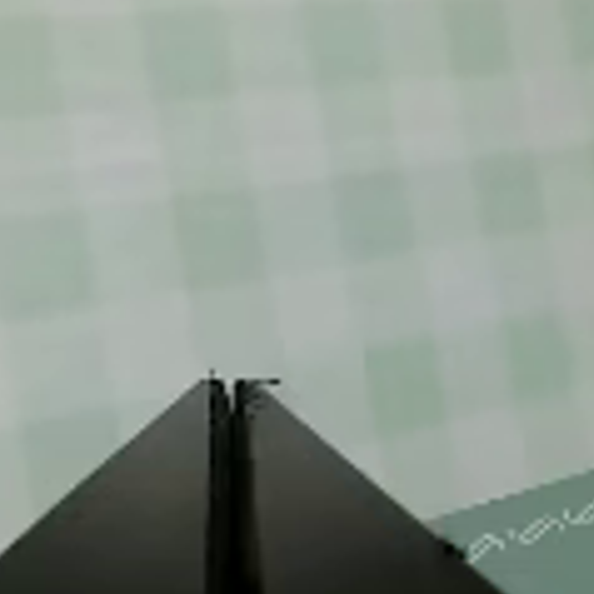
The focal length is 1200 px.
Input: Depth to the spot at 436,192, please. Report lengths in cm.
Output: 54.5 centimeters
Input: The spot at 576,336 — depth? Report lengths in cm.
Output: 58.0 centimeters
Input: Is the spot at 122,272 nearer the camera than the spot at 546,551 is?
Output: yes
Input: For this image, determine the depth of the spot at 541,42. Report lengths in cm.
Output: 58.4 centimeters
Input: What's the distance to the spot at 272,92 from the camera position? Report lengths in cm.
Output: 50.7 centimeters
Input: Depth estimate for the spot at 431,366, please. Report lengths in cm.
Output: 53.6 centimeters
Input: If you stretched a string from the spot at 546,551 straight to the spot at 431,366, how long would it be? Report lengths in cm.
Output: 10.3 centimeters
